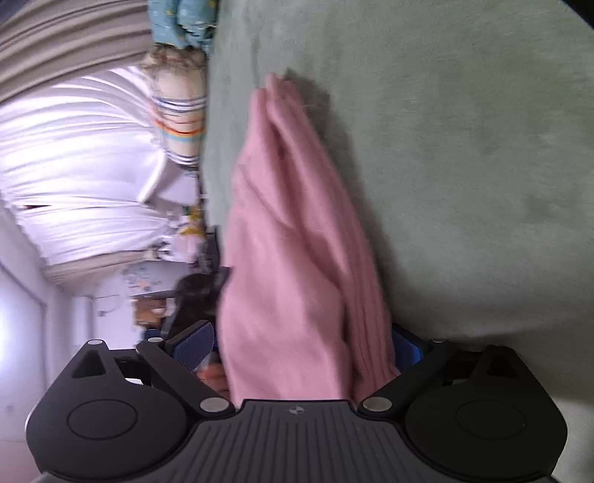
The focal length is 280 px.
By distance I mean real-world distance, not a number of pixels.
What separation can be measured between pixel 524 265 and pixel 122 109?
2052 mm

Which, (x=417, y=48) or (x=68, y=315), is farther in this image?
(x=68, y=315)

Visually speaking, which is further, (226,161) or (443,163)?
(226,161)

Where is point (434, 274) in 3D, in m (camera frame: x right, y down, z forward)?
(0.069, 0.008, 0.129)

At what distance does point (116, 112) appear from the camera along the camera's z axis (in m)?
1.38

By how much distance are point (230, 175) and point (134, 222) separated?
2.34 meters

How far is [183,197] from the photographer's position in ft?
8.44

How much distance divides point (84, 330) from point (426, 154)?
393.7 cm

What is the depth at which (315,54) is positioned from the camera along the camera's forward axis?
7.29 inches

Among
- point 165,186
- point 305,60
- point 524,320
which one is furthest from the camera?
point 165,186

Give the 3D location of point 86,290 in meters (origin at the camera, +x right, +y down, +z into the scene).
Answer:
(-2.970, 0.432, 3.035)

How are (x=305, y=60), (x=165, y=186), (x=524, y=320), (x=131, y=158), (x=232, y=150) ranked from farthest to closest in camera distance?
(x=165, y=186)
(x=131, y=158)
(x=232, y=150)
(x=305, y=60)
(x=524, y=320)

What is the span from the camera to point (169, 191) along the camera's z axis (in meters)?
2.45

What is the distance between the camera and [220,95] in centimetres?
69.3

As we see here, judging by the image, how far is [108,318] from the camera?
9.896ft

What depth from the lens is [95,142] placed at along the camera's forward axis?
1507 mm

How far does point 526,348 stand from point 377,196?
0.384ft

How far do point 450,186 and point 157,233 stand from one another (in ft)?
9.95

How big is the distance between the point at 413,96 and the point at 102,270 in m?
3.62

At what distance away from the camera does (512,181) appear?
0.258 ft

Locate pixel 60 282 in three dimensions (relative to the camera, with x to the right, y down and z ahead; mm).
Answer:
(-3069, 292, 2587)

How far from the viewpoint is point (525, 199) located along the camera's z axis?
75mm

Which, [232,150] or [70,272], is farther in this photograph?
[70,272]
